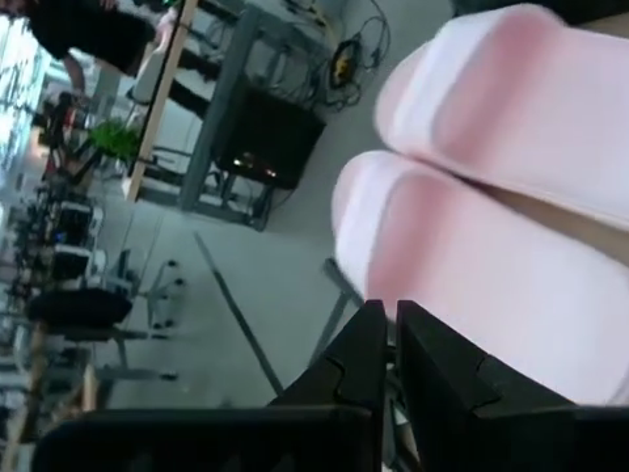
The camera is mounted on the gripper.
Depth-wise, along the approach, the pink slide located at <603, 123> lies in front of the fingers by 10.9 centimetres.
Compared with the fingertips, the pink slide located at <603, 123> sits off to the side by 11.0 centimetres to the right.
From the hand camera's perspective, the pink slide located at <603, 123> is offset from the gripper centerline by 3.9 centimetres up.
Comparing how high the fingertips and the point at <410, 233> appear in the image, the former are lower.
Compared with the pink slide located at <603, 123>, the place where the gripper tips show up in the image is lower.
